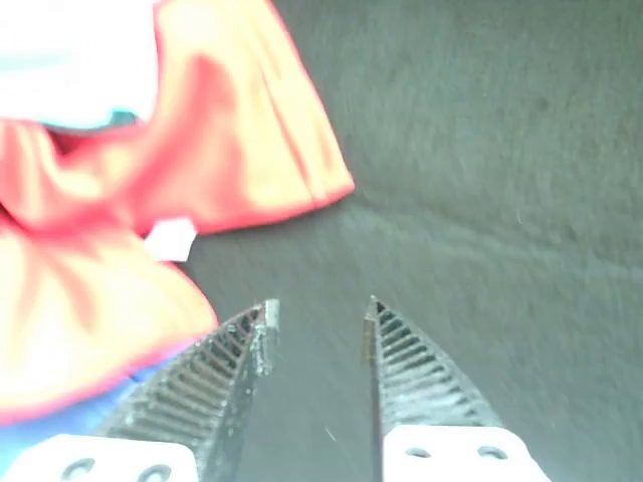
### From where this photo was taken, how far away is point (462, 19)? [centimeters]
20.5 cm.

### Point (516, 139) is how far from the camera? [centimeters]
Approximately 19.4 cm.

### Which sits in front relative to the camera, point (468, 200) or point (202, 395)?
It looks like point (202, 395) is nearer.

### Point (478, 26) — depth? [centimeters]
About 20.3 cm from the camera.

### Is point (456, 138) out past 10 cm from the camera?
Yes.

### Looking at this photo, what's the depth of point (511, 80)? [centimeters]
Looks like 19.7 cm.

